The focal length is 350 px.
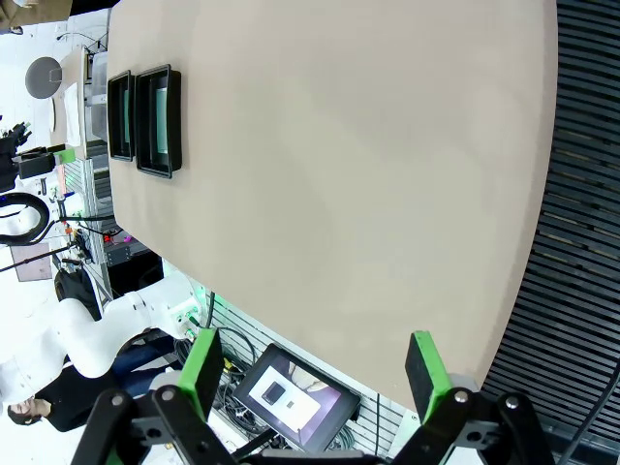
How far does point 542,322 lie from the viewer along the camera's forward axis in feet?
0.762

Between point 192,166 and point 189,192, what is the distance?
49 mm

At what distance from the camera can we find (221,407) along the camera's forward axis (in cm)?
101.5

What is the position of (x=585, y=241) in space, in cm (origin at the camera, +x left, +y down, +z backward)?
(-20.3, -0.1, -19.7)

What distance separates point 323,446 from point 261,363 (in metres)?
0.230

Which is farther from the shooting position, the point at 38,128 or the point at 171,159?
the point at 38,128

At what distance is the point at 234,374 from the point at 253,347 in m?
0.125

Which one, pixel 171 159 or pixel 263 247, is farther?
pixel 171 159

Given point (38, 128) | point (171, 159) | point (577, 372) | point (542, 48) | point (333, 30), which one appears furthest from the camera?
point (38, 128)

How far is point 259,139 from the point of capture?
0.416 meters

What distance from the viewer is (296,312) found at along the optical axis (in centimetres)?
45.7

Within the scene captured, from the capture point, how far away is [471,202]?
272 millimetres

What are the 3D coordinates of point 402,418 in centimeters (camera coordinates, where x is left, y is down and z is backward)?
(-16.7, 31.4, -55.2)

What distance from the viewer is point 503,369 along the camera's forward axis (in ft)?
0.859

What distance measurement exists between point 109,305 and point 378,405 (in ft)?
2.295

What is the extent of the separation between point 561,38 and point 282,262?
0.393 metres

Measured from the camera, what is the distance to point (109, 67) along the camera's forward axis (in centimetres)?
68.5

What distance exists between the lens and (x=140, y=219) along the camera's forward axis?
2.386ft

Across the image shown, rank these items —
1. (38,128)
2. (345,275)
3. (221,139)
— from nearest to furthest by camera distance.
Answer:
(345,275)
(221,139)
(38,128)

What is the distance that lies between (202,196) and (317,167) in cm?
23.9

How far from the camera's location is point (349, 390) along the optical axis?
63.2cm

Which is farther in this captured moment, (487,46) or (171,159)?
(171,159)

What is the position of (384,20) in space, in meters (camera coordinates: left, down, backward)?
(-0.069, -0.204, -0.269)
